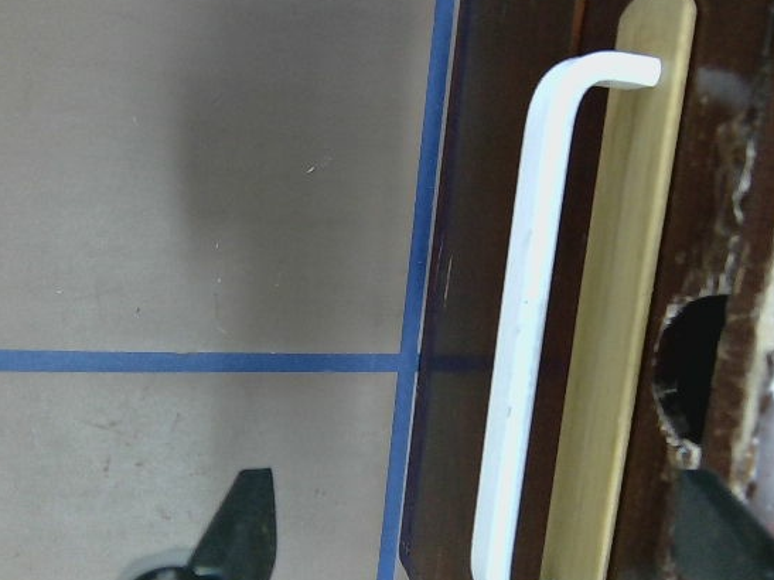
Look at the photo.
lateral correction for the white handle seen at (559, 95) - Right.
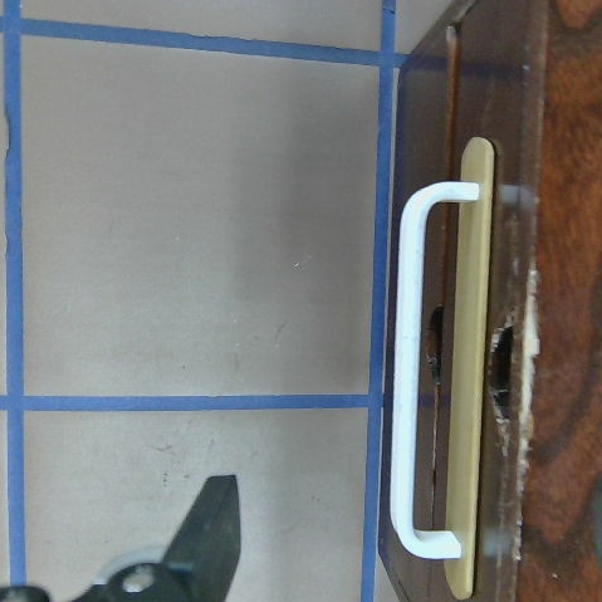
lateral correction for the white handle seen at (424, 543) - Right.
